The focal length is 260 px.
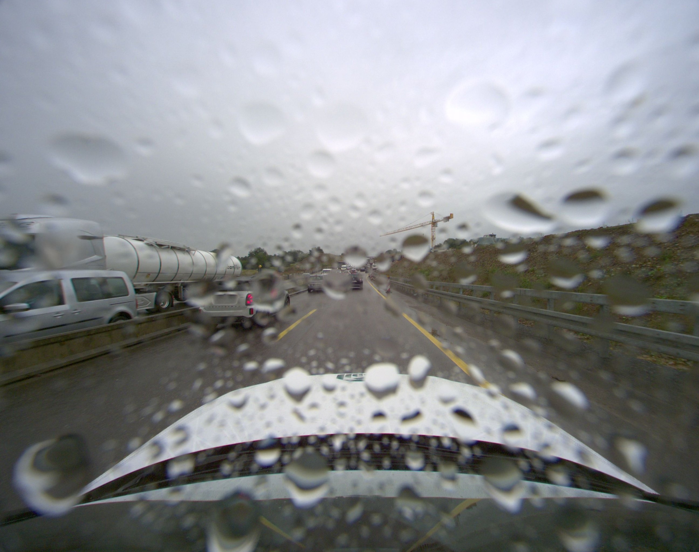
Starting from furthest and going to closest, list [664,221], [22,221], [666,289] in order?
[664,221]
[666,289]
[22,221]

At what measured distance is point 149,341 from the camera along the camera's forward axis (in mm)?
6482

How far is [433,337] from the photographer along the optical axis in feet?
20.5

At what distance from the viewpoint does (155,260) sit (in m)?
12.1

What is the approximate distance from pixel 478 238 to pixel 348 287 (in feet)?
79.8

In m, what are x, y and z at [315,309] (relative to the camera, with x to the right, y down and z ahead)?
(-1.74, 1.57, 11.79)

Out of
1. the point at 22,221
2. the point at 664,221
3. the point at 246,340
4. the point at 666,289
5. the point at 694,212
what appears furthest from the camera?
the point at 664,221

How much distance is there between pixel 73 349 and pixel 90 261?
19.7 ft

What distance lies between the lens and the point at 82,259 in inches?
346

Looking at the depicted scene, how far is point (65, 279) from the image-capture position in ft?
18.3

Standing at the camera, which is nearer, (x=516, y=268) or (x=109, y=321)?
(x=109, y=321)

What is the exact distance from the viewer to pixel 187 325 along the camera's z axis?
6.78m

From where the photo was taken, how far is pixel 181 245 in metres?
14.0

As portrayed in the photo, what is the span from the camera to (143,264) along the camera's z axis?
1144 centimetres

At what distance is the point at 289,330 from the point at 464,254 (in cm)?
2999

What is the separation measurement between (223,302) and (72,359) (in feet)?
9.07

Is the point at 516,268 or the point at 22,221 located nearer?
the point at 22,221

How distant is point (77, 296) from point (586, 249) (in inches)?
824

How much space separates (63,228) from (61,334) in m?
5.17

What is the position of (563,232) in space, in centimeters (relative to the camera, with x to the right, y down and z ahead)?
(1553, -307, 1946)

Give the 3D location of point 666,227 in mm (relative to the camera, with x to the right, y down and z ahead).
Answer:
(14048, -2075, 11759)

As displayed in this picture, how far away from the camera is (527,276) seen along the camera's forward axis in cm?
1478

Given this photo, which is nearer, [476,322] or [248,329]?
[248,329]
